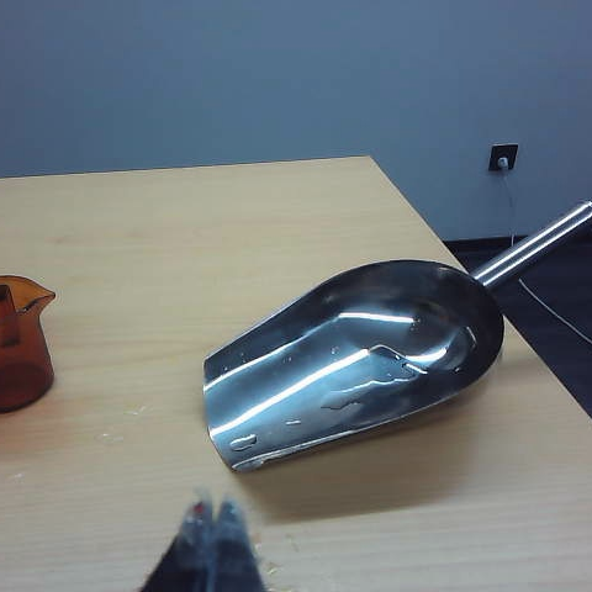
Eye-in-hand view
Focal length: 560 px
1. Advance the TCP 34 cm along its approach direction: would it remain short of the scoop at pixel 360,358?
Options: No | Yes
No
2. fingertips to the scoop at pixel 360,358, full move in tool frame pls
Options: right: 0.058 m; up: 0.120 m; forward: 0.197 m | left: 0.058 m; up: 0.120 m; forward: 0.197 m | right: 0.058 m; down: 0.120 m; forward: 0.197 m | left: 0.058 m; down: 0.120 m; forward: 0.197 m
right: 0.058 m; down: 0.120 m; forward: 0.197 m
